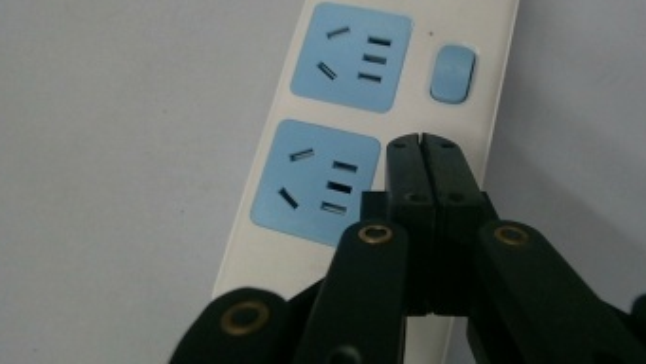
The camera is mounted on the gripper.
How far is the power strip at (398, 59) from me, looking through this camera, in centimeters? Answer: 12.9 centimeters
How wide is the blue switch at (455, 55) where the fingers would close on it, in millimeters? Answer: 11 millimeters
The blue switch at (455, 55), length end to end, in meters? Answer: 0.018 meters
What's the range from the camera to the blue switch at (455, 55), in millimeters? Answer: 126 millimeters
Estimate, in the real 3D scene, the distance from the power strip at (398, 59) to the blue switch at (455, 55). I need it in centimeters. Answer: 1.7 centimeters
